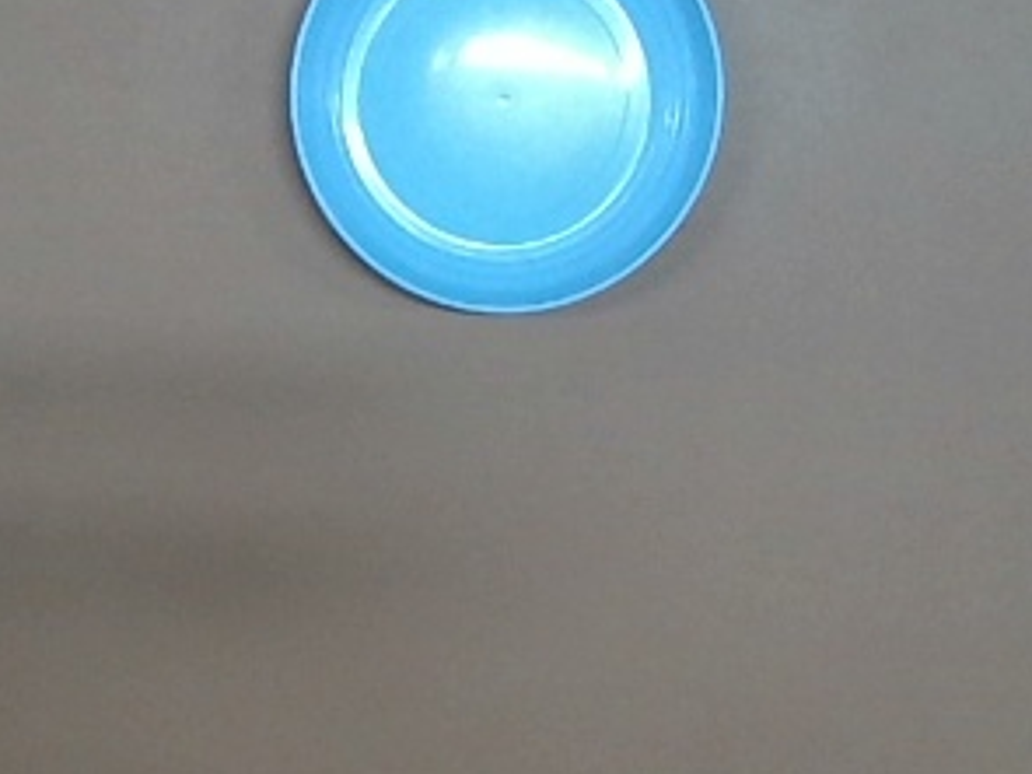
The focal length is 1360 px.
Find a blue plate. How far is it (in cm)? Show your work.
Pixel: (509, 64)
Edge pixels: (292, 92), (722, 92)
Apparent size = 722 - 292 = 430 px
Actual size ~ 19.8 cm
Distance = focal length * actual size / apparent size = 1360 * 19.8 / 430 = 62.6 cm
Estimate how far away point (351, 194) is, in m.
0.64
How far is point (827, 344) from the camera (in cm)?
65.4
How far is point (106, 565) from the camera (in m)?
0.68
